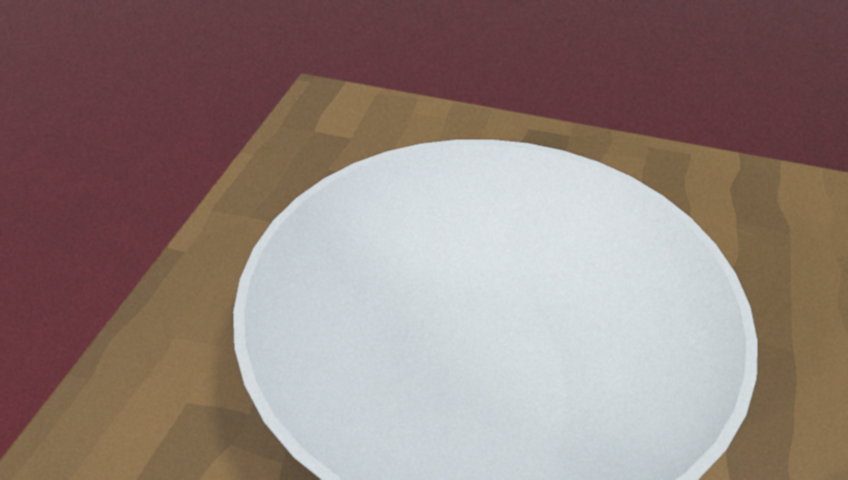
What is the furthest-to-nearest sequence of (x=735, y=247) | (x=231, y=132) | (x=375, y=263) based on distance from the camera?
1. (x=231, y=132)
2. (x=735, y=247)
3. (x=375, y=263)

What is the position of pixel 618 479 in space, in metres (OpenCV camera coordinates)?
(0.054, 0.067, 0.213)

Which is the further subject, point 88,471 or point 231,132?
point 231,132

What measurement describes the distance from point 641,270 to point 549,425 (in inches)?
2.59

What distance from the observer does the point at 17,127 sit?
1669 mm

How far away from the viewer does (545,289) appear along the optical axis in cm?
28.1

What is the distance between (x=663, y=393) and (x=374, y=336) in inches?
3.78

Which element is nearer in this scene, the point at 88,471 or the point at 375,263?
the point at 88,471

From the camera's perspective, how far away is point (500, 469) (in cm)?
22.9

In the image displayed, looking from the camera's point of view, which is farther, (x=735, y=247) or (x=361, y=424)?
(x=735, y=247)

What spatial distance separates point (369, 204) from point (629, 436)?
0.393ft

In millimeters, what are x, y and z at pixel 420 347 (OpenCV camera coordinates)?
(-1, 37, 262)

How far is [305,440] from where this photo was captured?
207 mm

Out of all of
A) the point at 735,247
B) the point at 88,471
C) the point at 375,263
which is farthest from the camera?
the point at 735,247

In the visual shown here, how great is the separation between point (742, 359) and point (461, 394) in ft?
0.28

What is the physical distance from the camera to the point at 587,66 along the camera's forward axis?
188.0cm

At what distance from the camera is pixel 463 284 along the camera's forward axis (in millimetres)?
283

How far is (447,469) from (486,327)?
57 mm

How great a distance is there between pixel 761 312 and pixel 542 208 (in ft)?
0.29

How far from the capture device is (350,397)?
0.24 meters

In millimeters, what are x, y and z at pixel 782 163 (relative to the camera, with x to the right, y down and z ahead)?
(161, -34, 344)

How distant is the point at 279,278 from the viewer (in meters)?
0.25

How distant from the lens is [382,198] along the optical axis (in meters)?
0.28
